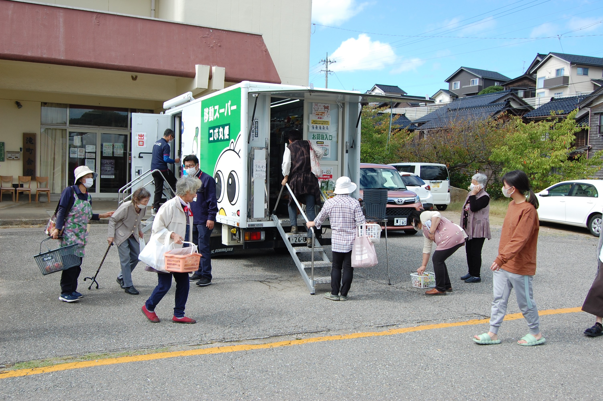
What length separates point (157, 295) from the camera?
205 inches

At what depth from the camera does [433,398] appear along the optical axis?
3.73 metres

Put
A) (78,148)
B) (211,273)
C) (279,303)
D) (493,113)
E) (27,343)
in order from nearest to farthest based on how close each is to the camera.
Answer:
(27,343) < (279,303) < (211,273) < (78,148) < (493,113)

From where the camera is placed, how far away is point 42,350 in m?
4.46

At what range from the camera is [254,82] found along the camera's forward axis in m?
6.88

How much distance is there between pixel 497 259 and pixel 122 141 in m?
14.9

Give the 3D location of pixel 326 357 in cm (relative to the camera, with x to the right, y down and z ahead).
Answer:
(23, 145, 448)

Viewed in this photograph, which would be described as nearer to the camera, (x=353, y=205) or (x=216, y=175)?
(x=353, y=205)

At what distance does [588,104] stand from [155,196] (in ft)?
88.9

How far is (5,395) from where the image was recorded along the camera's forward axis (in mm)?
3611

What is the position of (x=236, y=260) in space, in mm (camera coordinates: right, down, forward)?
(-1195, 1096, 8914)

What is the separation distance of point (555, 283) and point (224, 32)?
11411mm

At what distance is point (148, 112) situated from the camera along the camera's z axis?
16.8m

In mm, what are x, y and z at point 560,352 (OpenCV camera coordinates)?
(2498, 1471, 4695)

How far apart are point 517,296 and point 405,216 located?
708 centimetres

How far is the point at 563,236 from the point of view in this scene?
12945 millimetres

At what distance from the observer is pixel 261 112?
725cm

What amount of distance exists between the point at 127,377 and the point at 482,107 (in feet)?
118

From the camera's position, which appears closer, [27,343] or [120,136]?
[27,343]

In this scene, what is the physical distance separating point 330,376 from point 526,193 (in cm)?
269

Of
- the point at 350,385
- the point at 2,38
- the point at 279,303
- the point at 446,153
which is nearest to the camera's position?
the point at 350,385

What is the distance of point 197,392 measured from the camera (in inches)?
147

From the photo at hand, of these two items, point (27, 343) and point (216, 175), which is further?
point (216, 175)
